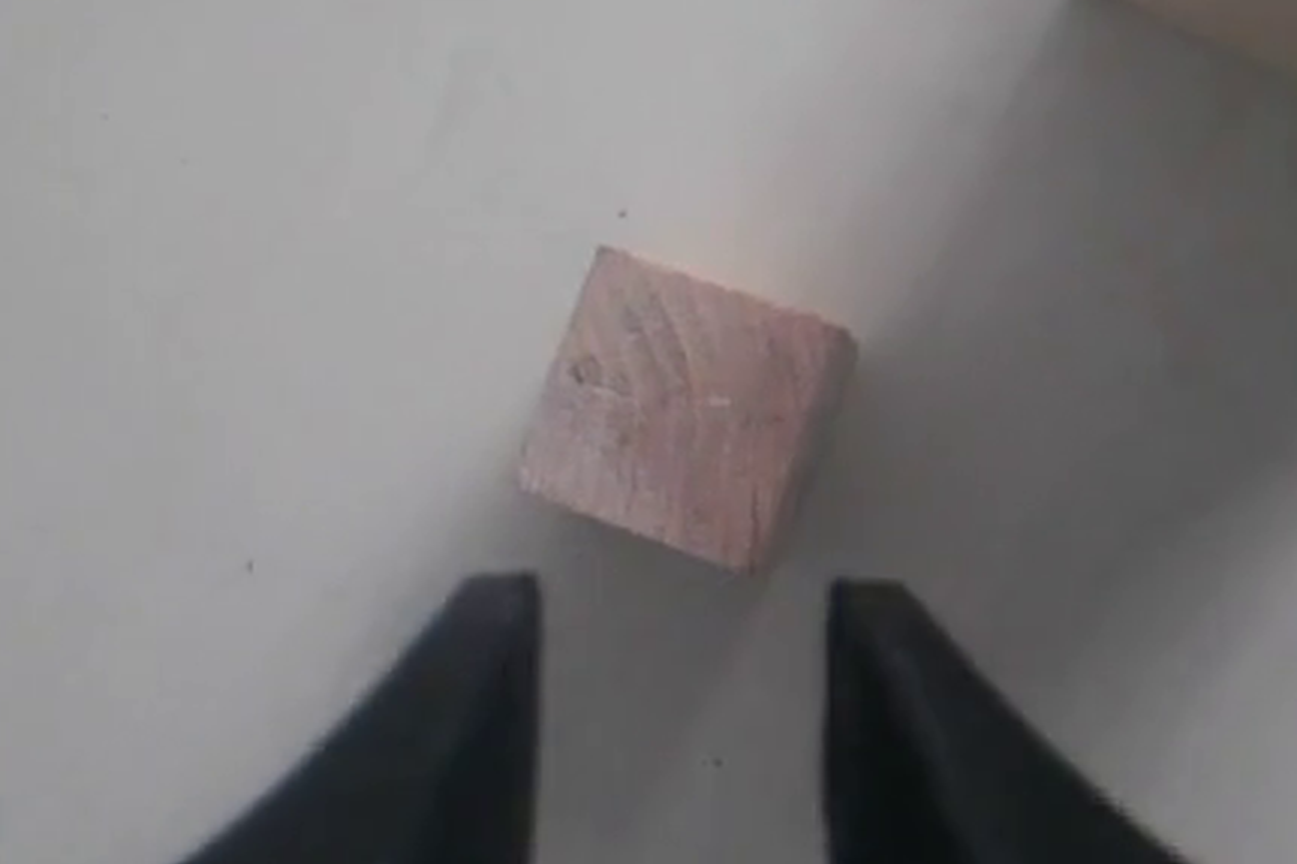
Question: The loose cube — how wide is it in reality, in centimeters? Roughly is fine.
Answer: approx. 4 centimetres

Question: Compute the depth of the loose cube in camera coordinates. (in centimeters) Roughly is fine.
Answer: approx. 21 centimetres

